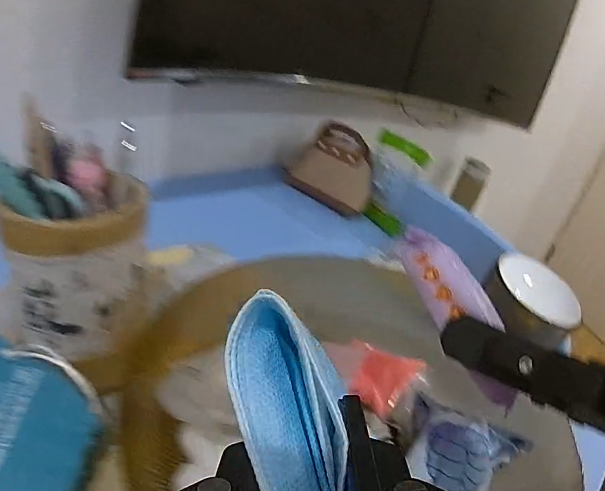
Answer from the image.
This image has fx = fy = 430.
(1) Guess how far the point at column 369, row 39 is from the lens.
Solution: 18.5 in, roughly.
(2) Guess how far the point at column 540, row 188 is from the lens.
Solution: 65.3 in, roughly.
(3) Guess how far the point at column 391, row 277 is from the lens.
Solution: 12.8 in, roughly.
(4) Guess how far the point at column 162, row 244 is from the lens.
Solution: 16.4 in, roughly.
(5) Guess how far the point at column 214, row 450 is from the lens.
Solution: 7.3 in, roughly.
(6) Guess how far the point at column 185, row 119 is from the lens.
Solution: 19.9 in, roughly.
